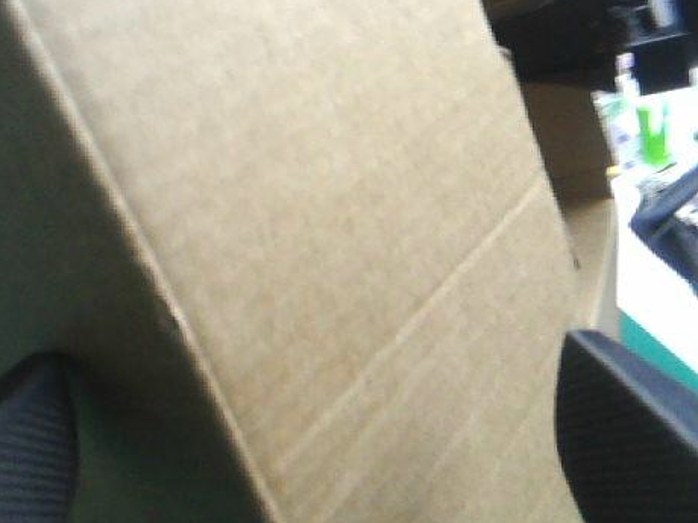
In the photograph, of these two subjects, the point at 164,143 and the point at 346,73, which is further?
the point at 346,73

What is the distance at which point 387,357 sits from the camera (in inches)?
5.68

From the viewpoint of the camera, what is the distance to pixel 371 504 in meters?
0.135

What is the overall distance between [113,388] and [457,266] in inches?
3.26

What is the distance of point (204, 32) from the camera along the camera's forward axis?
11.3 centimetres

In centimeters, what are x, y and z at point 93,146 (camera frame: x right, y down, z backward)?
(-3.3, -1.5, -9.5)

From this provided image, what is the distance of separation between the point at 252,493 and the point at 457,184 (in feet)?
0.294

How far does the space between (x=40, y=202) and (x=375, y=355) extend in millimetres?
66

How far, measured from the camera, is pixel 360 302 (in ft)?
0.456

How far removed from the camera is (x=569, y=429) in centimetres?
11.9

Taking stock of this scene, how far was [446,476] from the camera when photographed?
0.157 meters

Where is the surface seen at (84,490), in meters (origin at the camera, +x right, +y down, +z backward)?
(-0.050, 0.043, -0.145)

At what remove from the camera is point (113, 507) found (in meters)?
0.141

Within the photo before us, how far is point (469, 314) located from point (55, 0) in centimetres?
11.2

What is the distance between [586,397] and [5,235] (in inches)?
3.51

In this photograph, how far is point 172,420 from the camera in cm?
11.4

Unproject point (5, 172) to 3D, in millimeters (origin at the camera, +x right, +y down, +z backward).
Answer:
(-49, -13, -104)

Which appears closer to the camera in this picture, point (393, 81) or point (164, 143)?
point (164, 143)

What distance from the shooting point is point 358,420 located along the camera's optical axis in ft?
0.443

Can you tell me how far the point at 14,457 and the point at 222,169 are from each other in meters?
0.049

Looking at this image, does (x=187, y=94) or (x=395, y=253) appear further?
(x=395, y=253)
